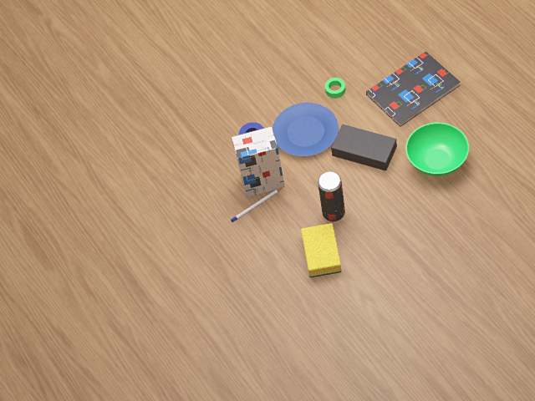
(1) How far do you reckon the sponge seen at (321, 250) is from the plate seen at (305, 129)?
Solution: 1.2 feet.
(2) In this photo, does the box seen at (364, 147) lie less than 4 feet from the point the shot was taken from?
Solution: No.
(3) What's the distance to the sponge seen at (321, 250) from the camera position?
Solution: 9.2 feet.
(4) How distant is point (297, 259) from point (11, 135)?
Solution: 2.7 feet.
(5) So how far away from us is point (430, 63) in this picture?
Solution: 10.1 feet.
